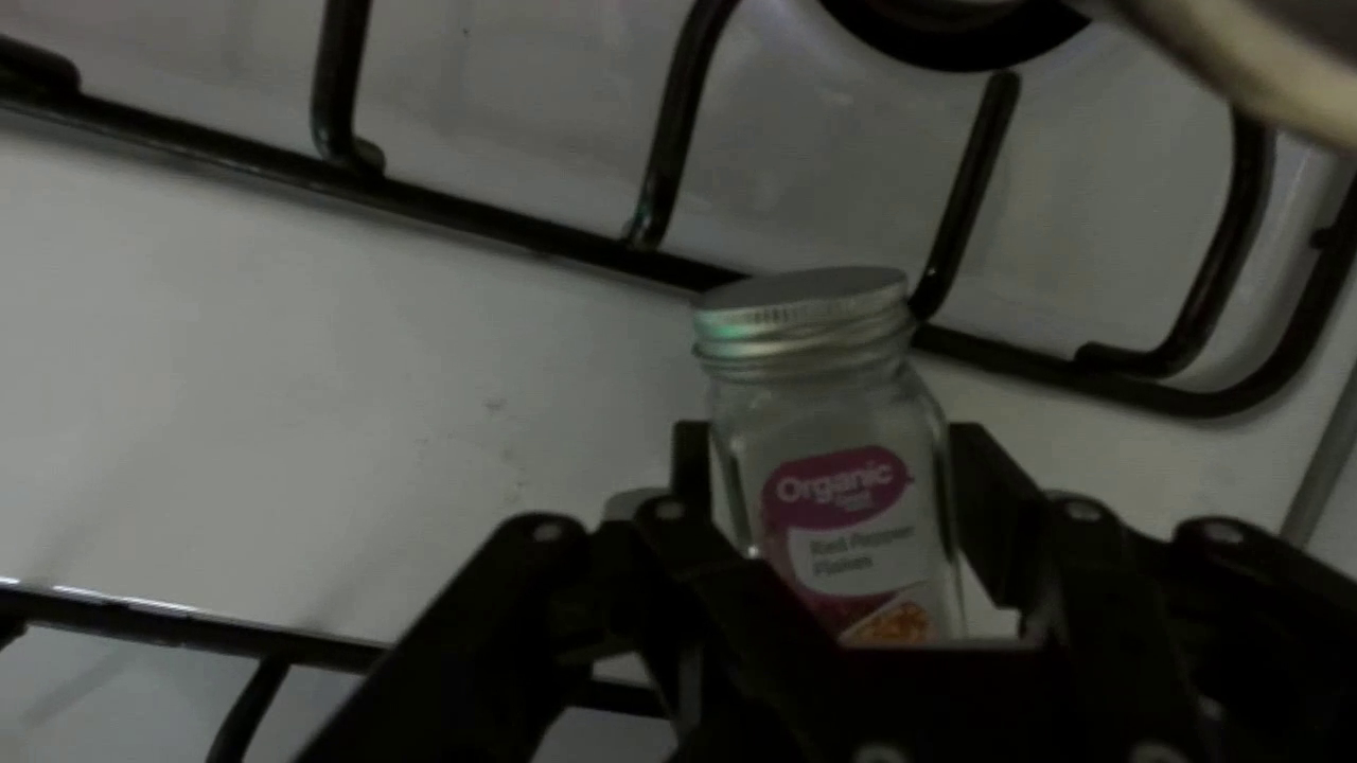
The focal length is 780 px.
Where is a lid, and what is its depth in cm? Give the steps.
Location: (798, 311)
Edge pixels: (694, 326), (907, 298)
Apparent span = sqrt((907 - 694)**2 + (326 - 298)**2) = 215 px
Actual span ~ 3.9 cm
Distance = focal length * actual span / apparent span = 780 * 3.9 / 215 = 14.1 cm
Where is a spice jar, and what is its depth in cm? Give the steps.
Location: (827, 414)
Edge pixels: (726, 483), (945, 438)
Apparent span = sqrt((945 - 726)**2 + (483 - 438)**2) = 224 px
Actual span ~ 4.1 cm
Distance = focal length * actual span / apparent span = 780 * 4.1 / 224 = 14.3 cm
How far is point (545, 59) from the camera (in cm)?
17.9
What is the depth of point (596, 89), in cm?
18.2
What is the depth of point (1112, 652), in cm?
8.5
